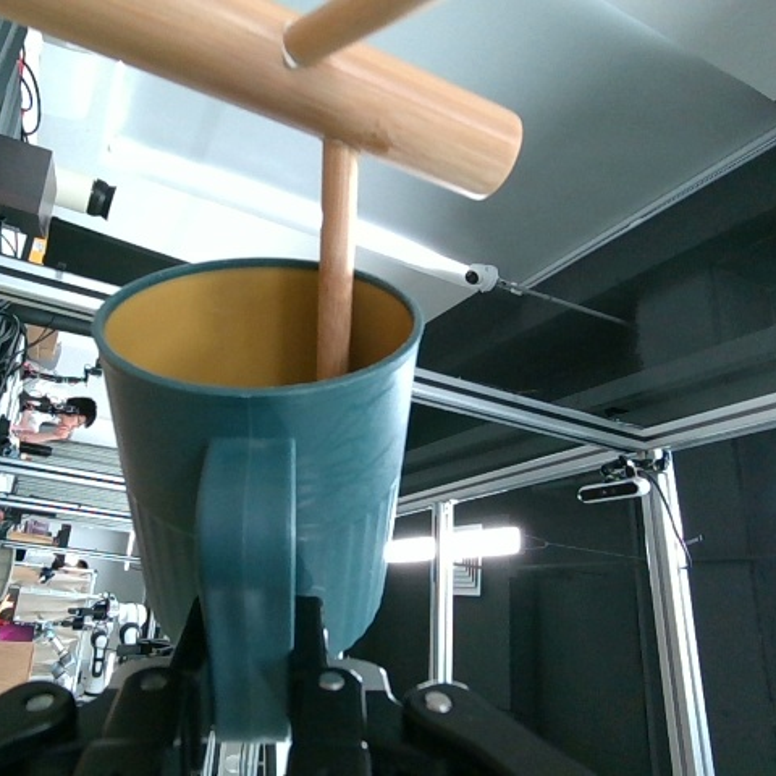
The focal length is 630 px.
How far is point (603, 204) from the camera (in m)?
3.317
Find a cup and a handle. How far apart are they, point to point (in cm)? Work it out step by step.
Cup: pixel (261, 464), depth ≈ 11.7 cm
Handle: pixel (246, 492), depth ≈ 11.3 cm
Difference in the image plane ≈ 0.5 cm
Depth difference = 11.7 - 11.3 = 0.4 cm
Straight-line distance = sqrt(difference in the image plane^2 + depth difference^2) = sqrt(0.5^2 + 0.4^2) = 0.6 cm
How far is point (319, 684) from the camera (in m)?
0.115
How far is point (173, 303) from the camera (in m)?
0.171
